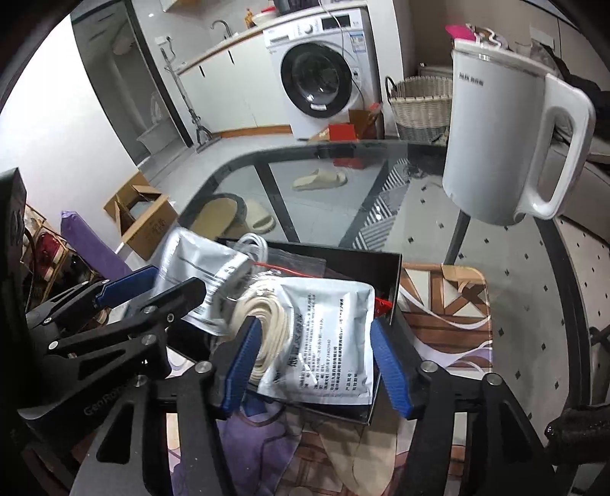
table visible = true
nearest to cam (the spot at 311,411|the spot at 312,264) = the spot at 311,411
